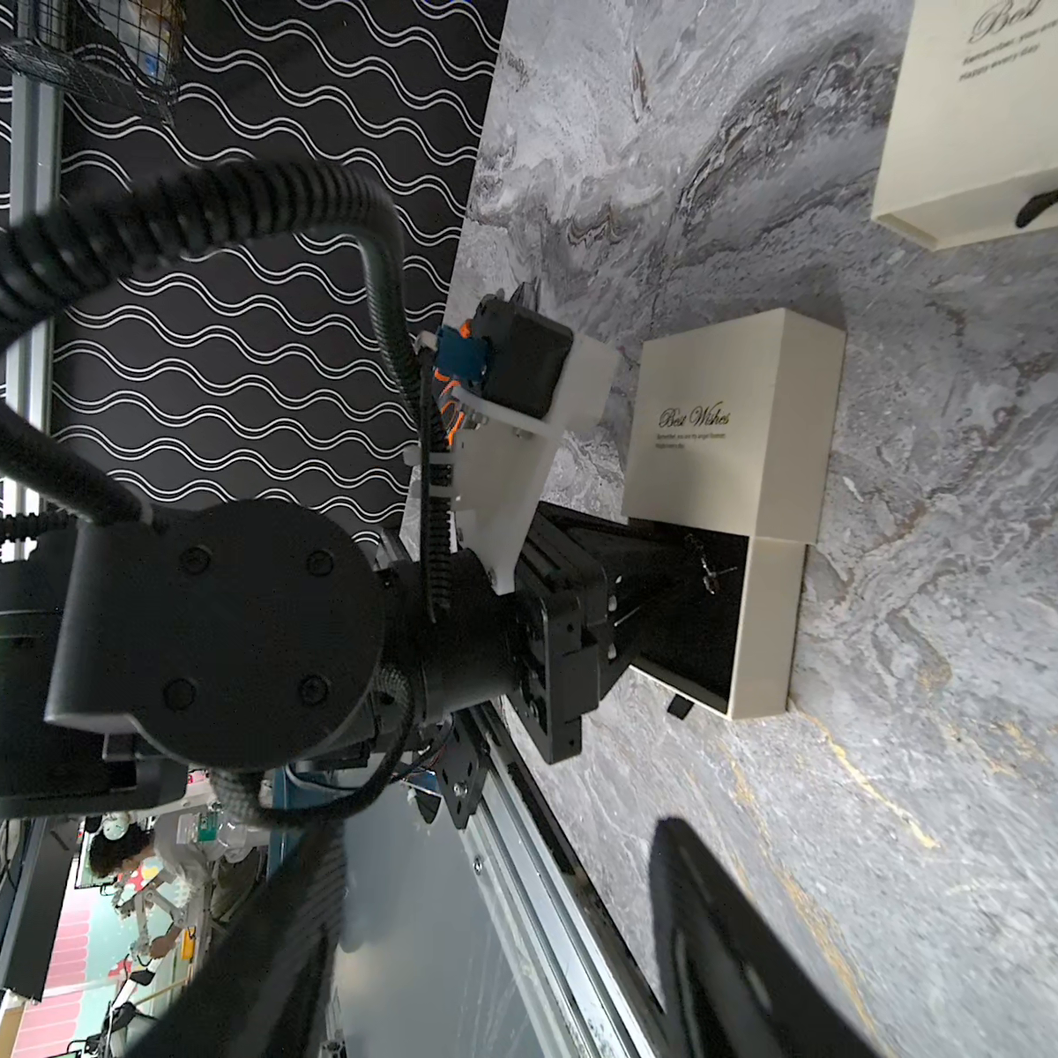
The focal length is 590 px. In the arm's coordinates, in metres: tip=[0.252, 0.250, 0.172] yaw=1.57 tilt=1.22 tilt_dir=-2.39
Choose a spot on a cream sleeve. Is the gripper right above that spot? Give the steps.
Cream sleeve: pixel (715, 478)
Spot straight below the gripper: (1012, 794)
Error right in the picture ≈ -0.064 m
Error up in the picture ≈ 0.105 m
Picture right, in the arm's axes = (cos(yaw), sin(yaw)) = (cos(1.57), sin(1.57)) = (0.001, 1.000)
Picture up, in the arm's axes = (-sin(yaw), cos(yaw)) = (-1.000, 0.001)
Move = error right × picture right + error up × picture up = -0.064 × (0.001, 1.000) + 0.105 × (-1.000, 0.001) = (-0.105, -0.064) m
New position = tip + move = (0.252, 0.250) + (-0.105, -0.064) = (0.147, 0.186) m
Distance to move = √((-0.105)² + (-0.064)²) = 0.123 m
Lined up (within 0.02 m)? 0.123 ≥ 0.02, so no
